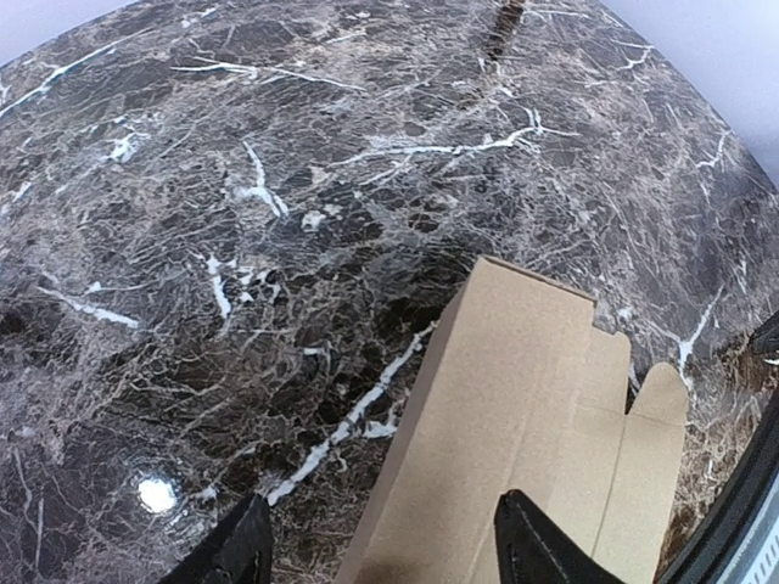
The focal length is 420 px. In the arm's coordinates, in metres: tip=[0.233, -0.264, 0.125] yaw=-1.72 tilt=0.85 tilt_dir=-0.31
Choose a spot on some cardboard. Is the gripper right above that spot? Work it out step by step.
Cardboard: pixel (513, 408)
Going straight down, the gripper lands at: (348, 490)
Offset right in the picture ≈ 0.048 m
Offset up in the picture ≈ 0.030 m
Picture right, in the arm's axes = (cos(yaw), sin(yaw)) = (cos(-1.72), sin(-1.72)) = (-0.149, -0.989)
Picture up, in the arm's axes = (-sin(yaw), cos(yaw)) = (0.989, -0.149)
Move = offset right × picture right + offset up × picture up = 0.048 × (-0.149, -0.989) + 0.030 × (0.989, -0.149) = (0.023, -0.052) m
New position = tip + move = (0.233, -0.264) + (0.023, -0.052) = (0.256, -0.316) m
Length of the move = √(0.023² + (-0.052)²) = 0.057 m
Lined up (within 0.02 m)? 0.057 ≥ 0.02, so no
